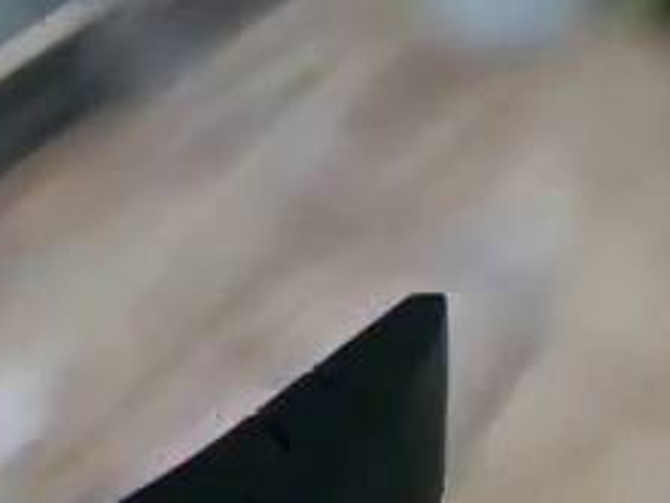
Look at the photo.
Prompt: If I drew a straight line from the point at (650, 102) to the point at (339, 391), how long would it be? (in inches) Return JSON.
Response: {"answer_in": 17.8}

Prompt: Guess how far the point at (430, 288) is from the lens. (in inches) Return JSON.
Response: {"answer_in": 14.7}

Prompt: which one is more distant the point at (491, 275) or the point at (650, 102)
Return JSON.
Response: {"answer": "point at (650, 102)"}

